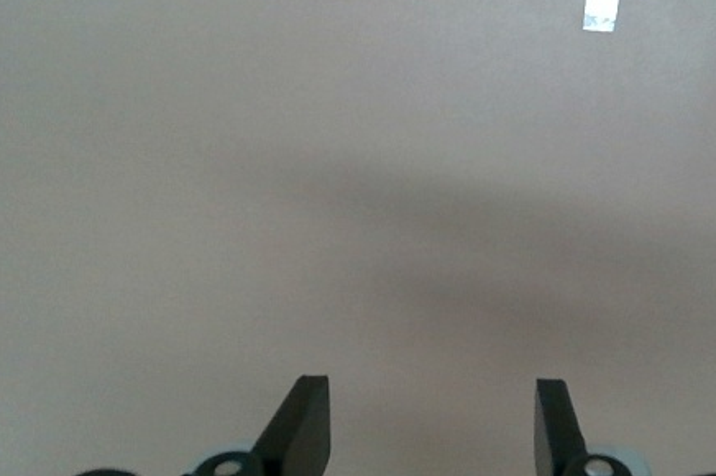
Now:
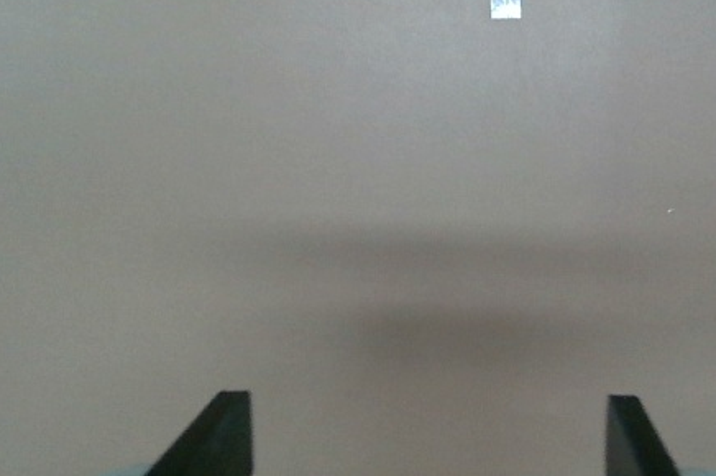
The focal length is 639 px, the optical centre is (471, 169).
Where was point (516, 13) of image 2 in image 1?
[609, 27]
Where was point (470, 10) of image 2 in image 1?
[563, 16]
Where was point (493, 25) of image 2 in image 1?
[584, 34]
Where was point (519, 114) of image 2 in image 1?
[594, 128]
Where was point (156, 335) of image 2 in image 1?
[207, 278]
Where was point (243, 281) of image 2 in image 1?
[296, 242]
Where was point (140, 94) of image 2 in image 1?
[227, 46]
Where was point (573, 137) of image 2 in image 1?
[644, 160]
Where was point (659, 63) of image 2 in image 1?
out of view
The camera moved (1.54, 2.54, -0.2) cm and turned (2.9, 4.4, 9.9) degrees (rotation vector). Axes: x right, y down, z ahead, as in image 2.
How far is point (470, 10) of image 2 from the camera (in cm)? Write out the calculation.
In image 1: (563, 16)
Lens distortion: small
Corrected for the turn = (563, 16) rotated by (-2.9, -4.4, -9.9) degrees = (489, 41)
Disparity in y = 41 - 10 = 31 px
Pixels from centre = 41 - 169 = -128 px
Depth = (focal length × move down - pixels from centre × move ahead) / disparity = (639 × 2.54 - (-128) × (-0.2)) / 31 = (1623.06 - 25.6) / 31 = 1597.46 / 31 = 51.5 cm
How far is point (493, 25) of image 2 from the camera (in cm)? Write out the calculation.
In image 1: (584, 34)
Lens distortion: small
Corrected for the turn = (584, 34) rotated by (-2.9, -4.4, -9.9) degrees = (512, 56)
Disparity in y = 56 - 25 = 31 px
Pixels from centre = 56 - 169 = -113 px
Depth = (focal length × move down - pixels from centre × move ahead) / disparity = (639 × 2.54 - (-113) × (-0.2)) / 31 = (1623.06 - 22.6) / 31 = 1600.46 / 31 = 51.6 cm
